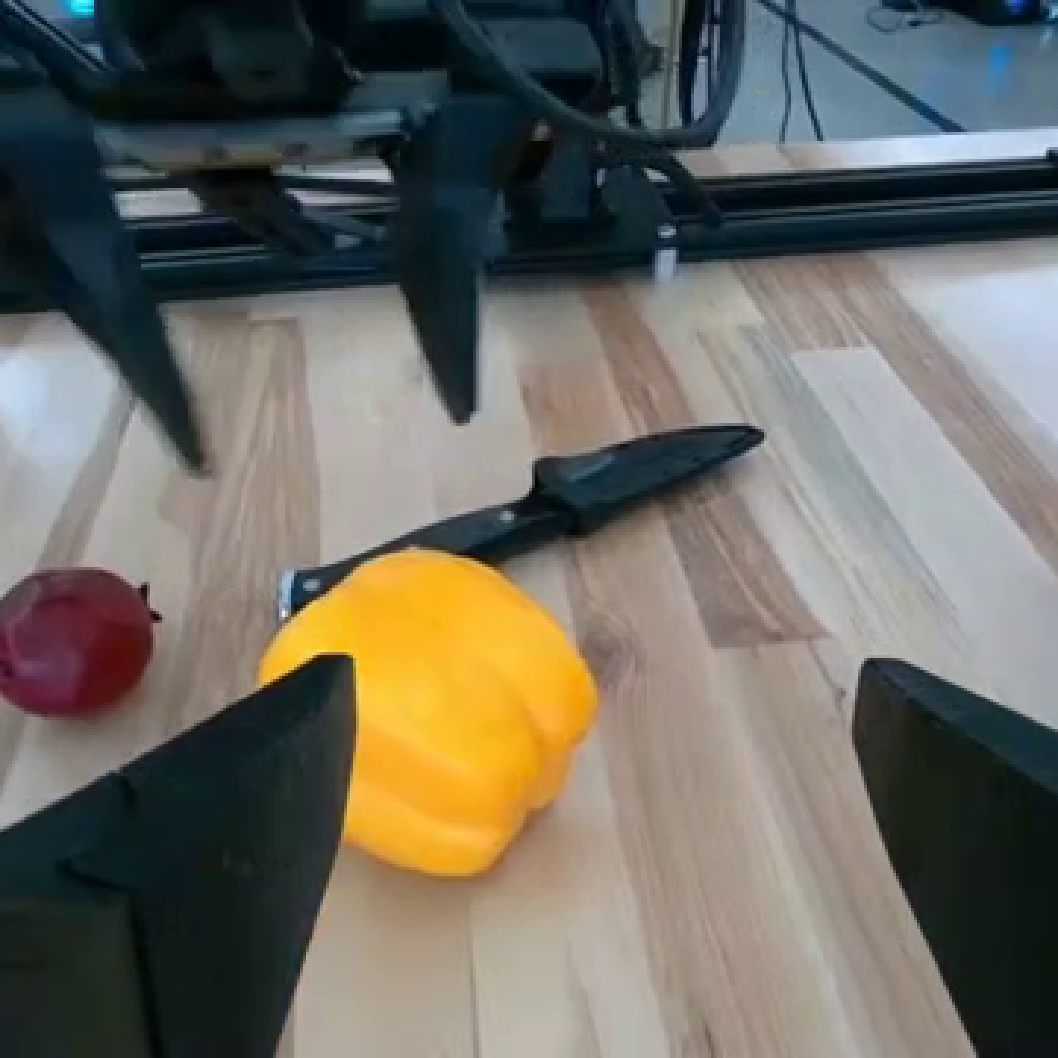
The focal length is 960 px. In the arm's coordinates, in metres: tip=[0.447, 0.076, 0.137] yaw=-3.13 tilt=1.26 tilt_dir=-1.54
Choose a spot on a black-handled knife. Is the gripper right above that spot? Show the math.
Black-handled knife: pixel (548, 504)
Spot straight below the gripper: below the picture
Offset right in the picture ≈ -0.006 m
Offset up in the picture ≈ 0.212 m
Picture right, in the arm's axes = (cos(yaw), sin(yaw)) = (cos(-3.13), sin(-3.13)) = (-1.000, -0.012)
Picture up, in the arm's axes = (-sin(yaw), cos(yaw)) = (0.012, -1.000)
Move = offset right · picture right + offset up · picture up = -0.006 · (-1.000, -0.012) + 0.212 · (0.012, -1.000) = (0.009, -0.212) m
Goal = tip + move = (0.447, 0.076) + (0.009, -0.212) = (0.456, -0.136) m
Length of the move = √(0.009² + (-0.212)²) = 0.212 m
Lined up (within 0.02 m)? 0.212 ≥ 0.02, so no
